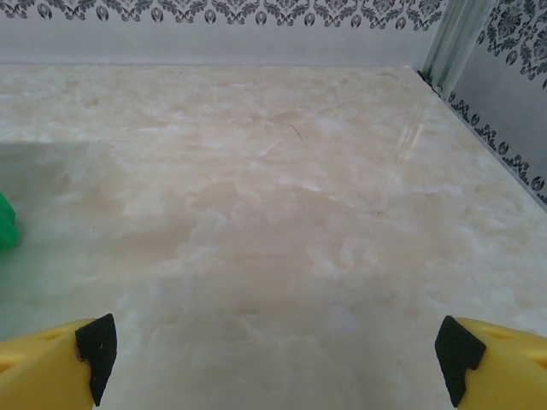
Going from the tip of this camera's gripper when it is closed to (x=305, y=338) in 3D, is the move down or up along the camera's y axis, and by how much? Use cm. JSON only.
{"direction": "down", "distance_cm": 3.4}

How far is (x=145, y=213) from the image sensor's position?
0.759ft

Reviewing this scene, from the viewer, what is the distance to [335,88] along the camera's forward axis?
38.0cm

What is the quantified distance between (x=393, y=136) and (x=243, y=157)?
0.487 feet

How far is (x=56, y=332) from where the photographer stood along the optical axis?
0.264 feet

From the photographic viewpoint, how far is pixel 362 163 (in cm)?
28.8

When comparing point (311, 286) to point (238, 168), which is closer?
point (311, 286)

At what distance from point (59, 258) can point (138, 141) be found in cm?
12.2

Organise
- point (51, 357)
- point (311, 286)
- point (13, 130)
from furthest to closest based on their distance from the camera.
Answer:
point (13, 130)
point (311, 286)
point (51, 357)

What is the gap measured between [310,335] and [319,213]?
0.09 meters

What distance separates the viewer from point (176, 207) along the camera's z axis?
237 millimetres

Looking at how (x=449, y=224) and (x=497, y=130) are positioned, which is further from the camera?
(x=497, y=130)

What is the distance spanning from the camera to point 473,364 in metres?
0.08

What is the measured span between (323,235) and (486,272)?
0.357 ft

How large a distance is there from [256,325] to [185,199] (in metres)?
0.11

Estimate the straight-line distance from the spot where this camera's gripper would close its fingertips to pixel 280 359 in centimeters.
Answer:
8.8

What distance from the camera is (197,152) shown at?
281mm

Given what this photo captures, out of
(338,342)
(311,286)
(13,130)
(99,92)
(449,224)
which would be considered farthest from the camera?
(99,92)

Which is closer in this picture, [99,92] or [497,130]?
[99,92]

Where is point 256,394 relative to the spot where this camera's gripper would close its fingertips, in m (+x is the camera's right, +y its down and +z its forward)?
(-0.009, 0.053, 0.066)

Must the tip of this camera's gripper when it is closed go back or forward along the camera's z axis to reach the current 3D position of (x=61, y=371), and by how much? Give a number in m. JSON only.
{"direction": "back", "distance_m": 0.022}

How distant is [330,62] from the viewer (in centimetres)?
44.3

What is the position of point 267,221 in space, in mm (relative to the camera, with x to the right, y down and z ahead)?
(-5, 9, 234)

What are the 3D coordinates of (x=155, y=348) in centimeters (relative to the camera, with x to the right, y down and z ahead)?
(-6.0, 7.1, 17.0)

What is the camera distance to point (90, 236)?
0.21 m

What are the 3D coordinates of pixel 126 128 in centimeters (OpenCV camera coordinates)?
(-13.1, -7.1, 29.7)

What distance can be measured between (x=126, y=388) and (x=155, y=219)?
4.18 inches
